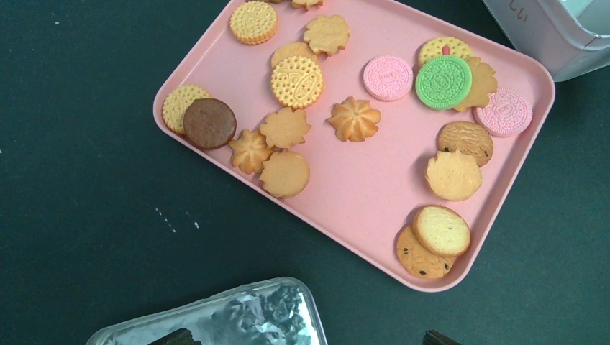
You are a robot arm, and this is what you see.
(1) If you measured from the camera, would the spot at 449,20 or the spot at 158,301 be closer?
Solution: spot at 158,301
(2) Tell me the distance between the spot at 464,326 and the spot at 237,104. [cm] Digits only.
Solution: 25.9
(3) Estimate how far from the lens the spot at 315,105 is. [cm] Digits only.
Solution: 28.3
